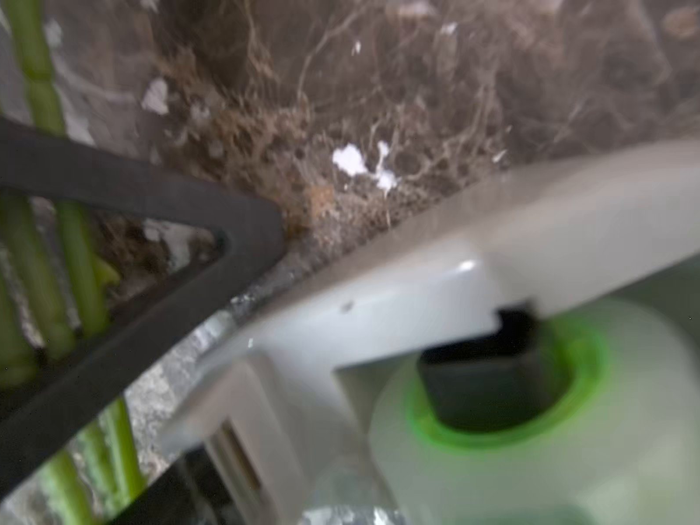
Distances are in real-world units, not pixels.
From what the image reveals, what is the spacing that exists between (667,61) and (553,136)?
34 millimetres

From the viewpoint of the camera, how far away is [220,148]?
93mm

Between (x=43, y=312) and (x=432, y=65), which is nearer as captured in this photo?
(x=43, y=312)

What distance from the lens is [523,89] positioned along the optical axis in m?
0.083

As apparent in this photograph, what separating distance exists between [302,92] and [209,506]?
0.332ft

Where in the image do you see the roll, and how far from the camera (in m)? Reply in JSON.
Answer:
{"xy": [529, 455], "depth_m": 0.045}

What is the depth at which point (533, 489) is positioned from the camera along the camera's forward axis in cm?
4.2

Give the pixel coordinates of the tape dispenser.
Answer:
(438,291)

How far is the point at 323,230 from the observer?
0.307 feet

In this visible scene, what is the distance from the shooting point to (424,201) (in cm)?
9.0

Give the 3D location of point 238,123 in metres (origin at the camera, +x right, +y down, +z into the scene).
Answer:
(-0.034, -0.040, 0.092)

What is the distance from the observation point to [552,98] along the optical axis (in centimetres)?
8.3

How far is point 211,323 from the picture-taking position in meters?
0.101

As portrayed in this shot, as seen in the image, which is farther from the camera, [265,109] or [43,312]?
[265,109]

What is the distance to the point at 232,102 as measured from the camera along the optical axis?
0.298 ft

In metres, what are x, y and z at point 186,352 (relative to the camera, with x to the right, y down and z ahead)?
(-0.057, 0.029, 0.103)

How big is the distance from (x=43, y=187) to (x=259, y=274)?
4.1 cm

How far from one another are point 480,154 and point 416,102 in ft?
0.078
